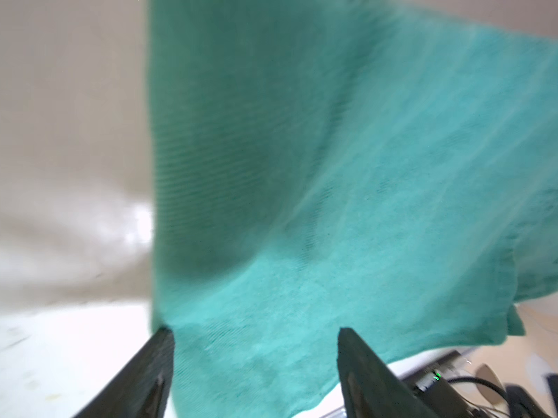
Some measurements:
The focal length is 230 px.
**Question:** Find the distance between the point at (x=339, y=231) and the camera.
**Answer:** 11.2 cm

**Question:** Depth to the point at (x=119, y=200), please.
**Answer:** 7.1 cm

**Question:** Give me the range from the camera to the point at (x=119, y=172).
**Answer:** 6.7 cm

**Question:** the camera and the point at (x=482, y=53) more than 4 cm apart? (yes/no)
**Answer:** yes

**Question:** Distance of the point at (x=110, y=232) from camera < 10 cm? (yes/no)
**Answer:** yes

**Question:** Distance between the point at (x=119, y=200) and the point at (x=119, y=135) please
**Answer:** 2.0 cm

